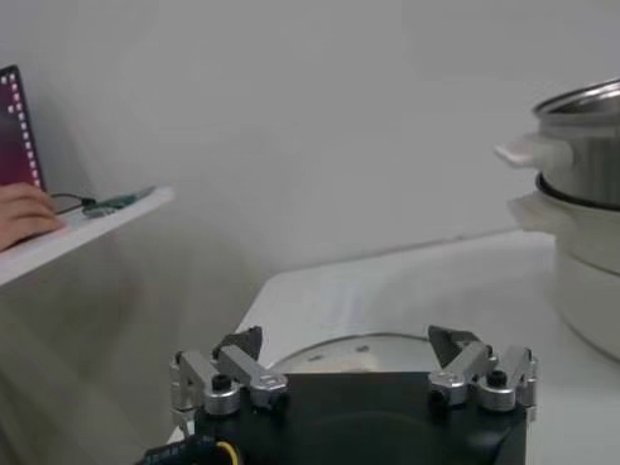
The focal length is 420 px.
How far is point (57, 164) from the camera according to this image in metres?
0.816

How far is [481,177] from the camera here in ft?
2.181

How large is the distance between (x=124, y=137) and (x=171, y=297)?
326 millimetres

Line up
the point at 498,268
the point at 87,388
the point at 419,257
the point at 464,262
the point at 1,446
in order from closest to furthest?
the point at 498,268, the point at 464,262, the point at 419,257, the point at 87,388, the point at 1,446

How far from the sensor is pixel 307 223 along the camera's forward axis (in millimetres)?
749

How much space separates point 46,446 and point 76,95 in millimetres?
910

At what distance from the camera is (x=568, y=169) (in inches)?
13.01

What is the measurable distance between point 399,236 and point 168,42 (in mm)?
511

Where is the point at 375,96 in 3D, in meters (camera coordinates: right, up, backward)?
(0.105, 0.216, -0.659)

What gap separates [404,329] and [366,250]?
0.872ft

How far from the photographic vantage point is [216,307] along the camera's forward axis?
2.780 feet

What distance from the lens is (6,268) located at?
1.297 ft

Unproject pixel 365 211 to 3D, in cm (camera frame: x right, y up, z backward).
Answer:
(9.7, 3.6, -72.2)

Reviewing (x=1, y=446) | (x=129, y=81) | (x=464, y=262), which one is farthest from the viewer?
(x=1, y=446)

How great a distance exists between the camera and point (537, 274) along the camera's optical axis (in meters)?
0.526

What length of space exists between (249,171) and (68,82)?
0.366 m

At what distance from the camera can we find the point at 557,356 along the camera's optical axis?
377 millimetres

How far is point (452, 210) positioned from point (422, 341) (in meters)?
0.309

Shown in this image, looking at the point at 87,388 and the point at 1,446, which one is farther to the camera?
the point at 1,446

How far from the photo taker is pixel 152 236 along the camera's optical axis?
825 millimetres

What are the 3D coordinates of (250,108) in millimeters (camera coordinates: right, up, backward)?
(-99, 209, -706)

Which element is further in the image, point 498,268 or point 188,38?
point 188,38

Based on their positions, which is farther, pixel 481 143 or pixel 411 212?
pixel 411 212
